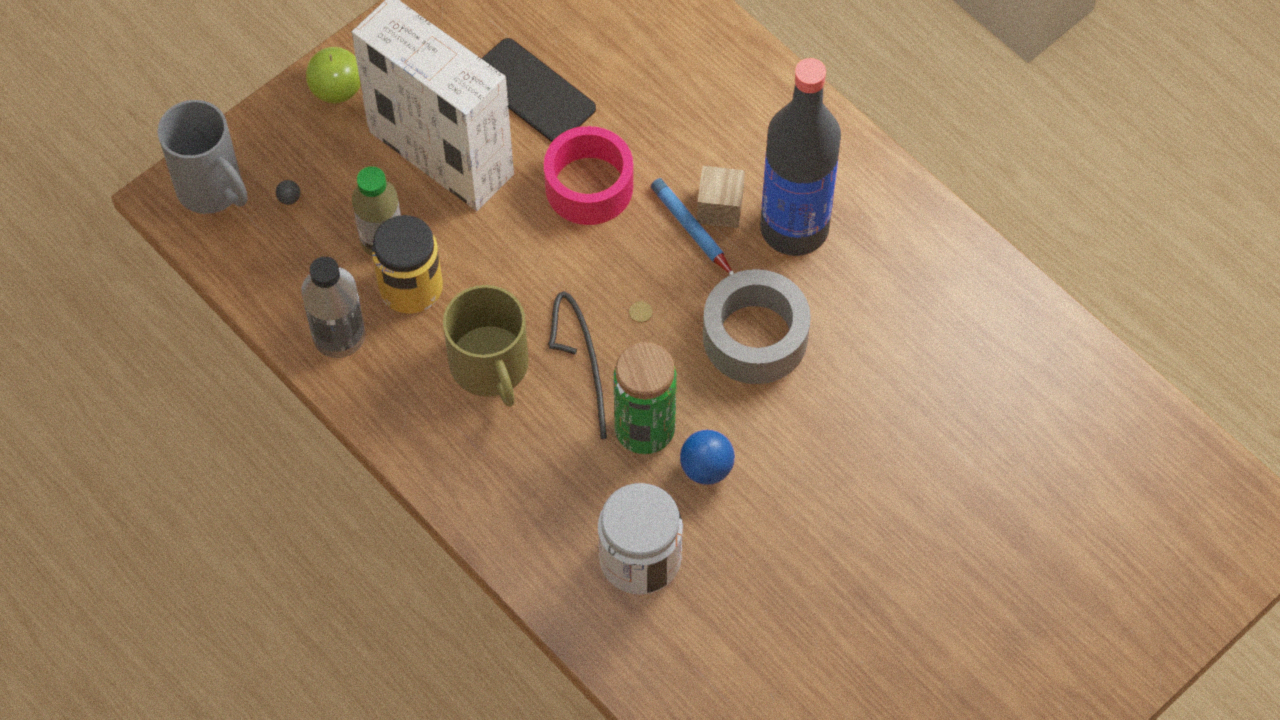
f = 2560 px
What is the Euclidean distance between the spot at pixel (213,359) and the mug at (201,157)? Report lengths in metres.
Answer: 1.0 m
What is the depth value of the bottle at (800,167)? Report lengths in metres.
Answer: 2.6 m
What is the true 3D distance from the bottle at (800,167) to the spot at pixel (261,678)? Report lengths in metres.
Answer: 1.2 m
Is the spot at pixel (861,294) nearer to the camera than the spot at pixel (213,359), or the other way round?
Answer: the spot at pixel (861,294)
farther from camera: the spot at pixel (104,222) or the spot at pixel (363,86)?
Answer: the spot at pixel (104,222)
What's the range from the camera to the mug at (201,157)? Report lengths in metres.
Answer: 2.7 m
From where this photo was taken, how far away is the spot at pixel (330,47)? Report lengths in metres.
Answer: 2.9 m
